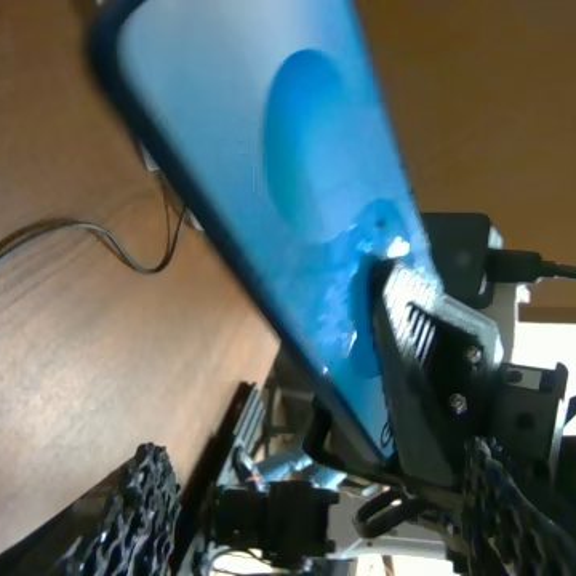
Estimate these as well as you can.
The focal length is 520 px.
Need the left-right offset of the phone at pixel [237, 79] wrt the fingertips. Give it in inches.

left by 0.6

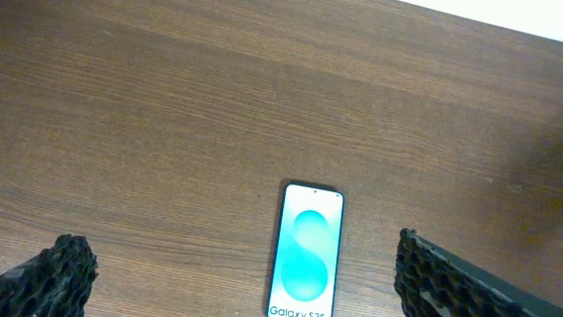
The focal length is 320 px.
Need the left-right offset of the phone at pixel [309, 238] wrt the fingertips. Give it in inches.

right by 2.9

